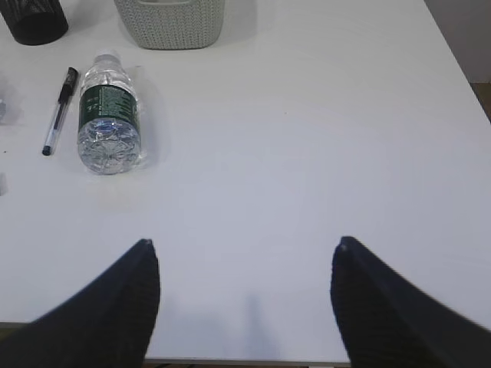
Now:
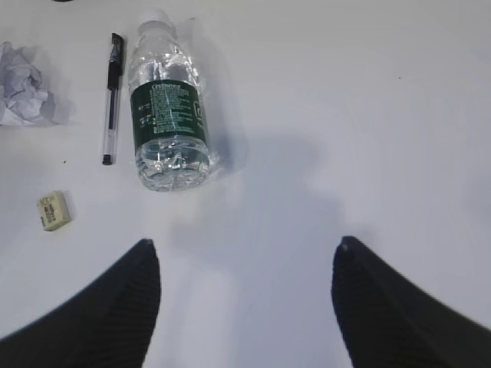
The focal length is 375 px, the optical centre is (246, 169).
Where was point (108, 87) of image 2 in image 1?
[58, 101]
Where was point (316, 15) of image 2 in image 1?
[230, 73]
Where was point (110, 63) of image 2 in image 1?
[64, 85]
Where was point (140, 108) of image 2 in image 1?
[89, 100]
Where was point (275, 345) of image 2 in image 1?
[179, 286]
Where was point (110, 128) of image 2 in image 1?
[55, 128]
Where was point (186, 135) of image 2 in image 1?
[125, 121]
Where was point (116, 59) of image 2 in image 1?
[70, 83]
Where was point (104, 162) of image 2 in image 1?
[44, 152]
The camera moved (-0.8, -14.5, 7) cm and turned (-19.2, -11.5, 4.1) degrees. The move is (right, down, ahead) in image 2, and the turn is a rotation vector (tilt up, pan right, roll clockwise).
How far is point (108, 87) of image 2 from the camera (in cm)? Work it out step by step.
Same point in image 1: (58, 101)
Lens distortion: small
Corrected for the turn = (58, 101) rotated by (19.2, 11.5, -4.1) degrees = (120, -19)
Shift in y = -19 - 87 = -106 px
Pixels from centre = -19 - 169 = -188 px
Depth = (focal length * move down - pixels from centre * move ahead) / shift = (375 * (-14.5) - (-188) * 7) / (-106) = (-5437.5 - (-1316)) / (-106) = -4121.5 / (-106) = 38.9 cm
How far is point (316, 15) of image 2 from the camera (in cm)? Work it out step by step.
Same point in image 1: (230, 73)
Lens distortion: small
Corrected for the turn = (230, 73) rotated by (19.2, 11.5, -4.1) degrees = (297, -83)
Shift in y = -83 - 15 = -98 px
Pixels from centre = -83 - 169 = -252 px
Depth = (focal length * move down - pixels from centre * move ahead) / shift = (375 * (-14.5) - (-252) * 7) / (-98) = (-5437.5 - (-1764)) / (-98) = -3673.5 / (-98) = 37.5 cm
